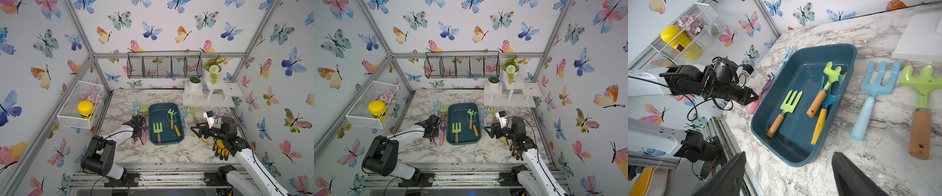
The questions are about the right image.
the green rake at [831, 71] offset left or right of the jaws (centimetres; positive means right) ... 13.7
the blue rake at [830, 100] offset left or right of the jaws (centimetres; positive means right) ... 13.0
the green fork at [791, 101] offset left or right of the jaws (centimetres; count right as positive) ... 1.7
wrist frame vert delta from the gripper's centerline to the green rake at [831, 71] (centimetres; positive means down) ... -0.3
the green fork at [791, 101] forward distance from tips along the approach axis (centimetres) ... 29.7
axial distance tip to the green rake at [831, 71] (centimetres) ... 27.4
